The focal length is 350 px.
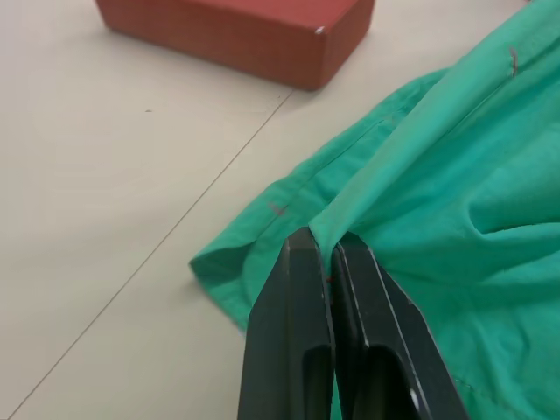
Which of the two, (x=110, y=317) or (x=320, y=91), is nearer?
(x=110, y=317)

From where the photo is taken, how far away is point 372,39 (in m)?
0.327

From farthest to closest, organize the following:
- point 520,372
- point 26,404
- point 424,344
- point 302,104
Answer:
point 302,104 → point 26,404 → point 520,372 → point 424,344

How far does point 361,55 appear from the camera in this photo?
0.312 meters

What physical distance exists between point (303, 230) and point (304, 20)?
0.726 ft

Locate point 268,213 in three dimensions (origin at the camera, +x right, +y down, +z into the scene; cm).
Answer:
(-0.6, 0.2, 18.4)

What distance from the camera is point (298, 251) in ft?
0.244

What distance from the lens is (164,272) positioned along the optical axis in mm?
190

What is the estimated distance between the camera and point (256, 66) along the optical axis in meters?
0.291

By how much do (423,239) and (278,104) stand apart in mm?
205

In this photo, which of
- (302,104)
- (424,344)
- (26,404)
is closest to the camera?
(424,344)

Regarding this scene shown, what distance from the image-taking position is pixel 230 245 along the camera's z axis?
174 mm

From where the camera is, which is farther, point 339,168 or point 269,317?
point 339,168

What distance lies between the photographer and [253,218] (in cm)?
18.3

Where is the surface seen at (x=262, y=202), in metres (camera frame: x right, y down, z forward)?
(-0.010, -0.004, 0.191)

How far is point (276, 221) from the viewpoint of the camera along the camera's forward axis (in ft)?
0.593

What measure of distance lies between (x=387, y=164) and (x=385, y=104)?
169mm

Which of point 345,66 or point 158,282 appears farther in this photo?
point 345,66

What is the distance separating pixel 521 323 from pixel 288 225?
4.19 inches

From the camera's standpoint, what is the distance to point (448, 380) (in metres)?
0.055

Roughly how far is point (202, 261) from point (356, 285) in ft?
0.415

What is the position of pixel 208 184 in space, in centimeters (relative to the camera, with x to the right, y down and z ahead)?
(-4.7, -1.7, 22.7)

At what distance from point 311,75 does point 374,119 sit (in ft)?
0.245
